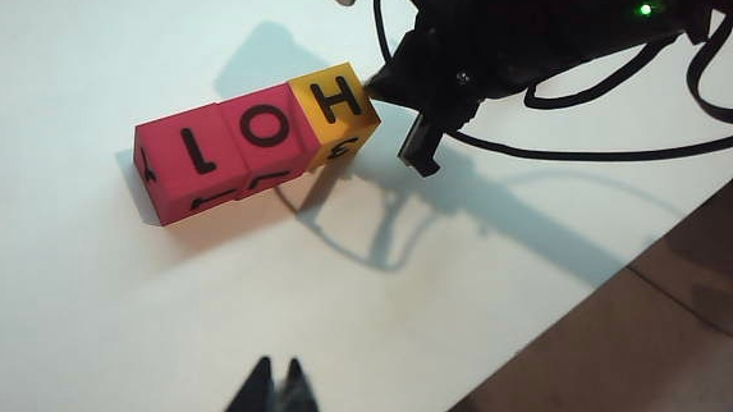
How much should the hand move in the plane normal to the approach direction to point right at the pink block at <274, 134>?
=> left 1.1 in and down 3.1 in
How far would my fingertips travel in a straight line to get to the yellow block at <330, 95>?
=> 11.0 in
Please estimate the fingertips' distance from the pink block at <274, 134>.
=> 9.9 in
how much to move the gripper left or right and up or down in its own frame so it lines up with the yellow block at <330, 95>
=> right 0.2 in and down 2.7 in
